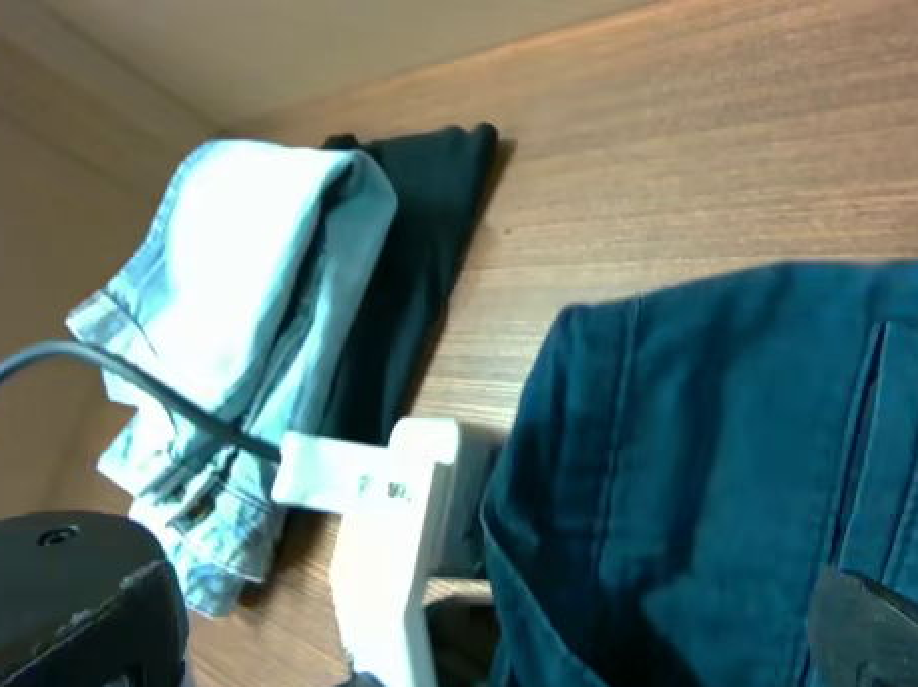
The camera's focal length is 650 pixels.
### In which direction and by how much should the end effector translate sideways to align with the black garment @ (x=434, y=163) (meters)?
0.052 meters left

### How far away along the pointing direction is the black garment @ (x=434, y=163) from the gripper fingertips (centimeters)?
~36.4 centimeters

